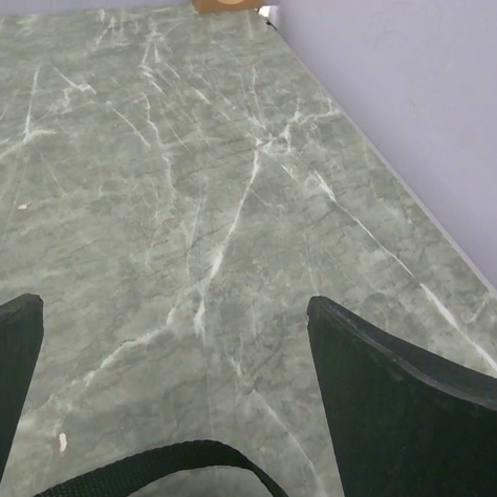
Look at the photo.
### The black strap sits on which side of the fingers, left or right?
left

